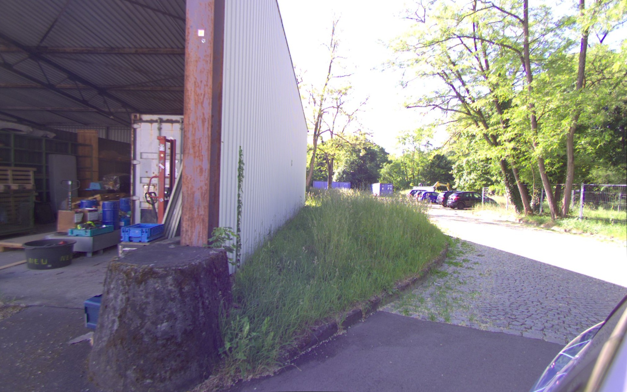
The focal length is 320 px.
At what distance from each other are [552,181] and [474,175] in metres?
35.8

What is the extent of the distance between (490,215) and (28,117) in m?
28.4

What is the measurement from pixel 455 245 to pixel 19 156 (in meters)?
13.4

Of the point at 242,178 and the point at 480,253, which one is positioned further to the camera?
the point at 480,253

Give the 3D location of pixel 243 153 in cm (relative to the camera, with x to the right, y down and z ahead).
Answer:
(-99, -57, 489)

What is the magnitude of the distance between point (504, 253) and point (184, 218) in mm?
7667

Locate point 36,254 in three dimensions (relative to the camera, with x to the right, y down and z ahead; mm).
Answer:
(-3959, 876, 4710)

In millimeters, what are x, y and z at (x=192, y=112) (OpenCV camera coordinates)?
(-1232, -808, 3430)

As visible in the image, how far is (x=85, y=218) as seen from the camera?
5.96 m

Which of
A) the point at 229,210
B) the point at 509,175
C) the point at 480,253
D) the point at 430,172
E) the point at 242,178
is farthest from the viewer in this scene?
the point at 430,172

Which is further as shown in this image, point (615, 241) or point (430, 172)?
point (430, 172)

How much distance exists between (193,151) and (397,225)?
5299mm

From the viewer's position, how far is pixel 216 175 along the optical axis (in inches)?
148

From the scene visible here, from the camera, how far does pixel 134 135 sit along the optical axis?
657 centimetres

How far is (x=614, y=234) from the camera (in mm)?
11905

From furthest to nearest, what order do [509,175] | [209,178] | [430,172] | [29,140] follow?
1. [430,172]
2. [509,175]
3. [29,140]
4. [209,178]

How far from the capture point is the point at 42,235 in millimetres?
6304

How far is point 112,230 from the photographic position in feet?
19.8

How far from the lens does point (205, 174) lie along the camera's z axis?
3.45m

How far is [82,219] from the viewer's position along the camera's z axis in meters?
5.93

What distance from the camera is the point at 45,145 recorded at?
1093cm

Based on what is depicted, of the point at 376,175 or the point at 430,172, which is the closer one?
the point at 430,172

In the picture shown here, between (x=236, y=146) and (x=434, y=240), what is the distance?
5448mm
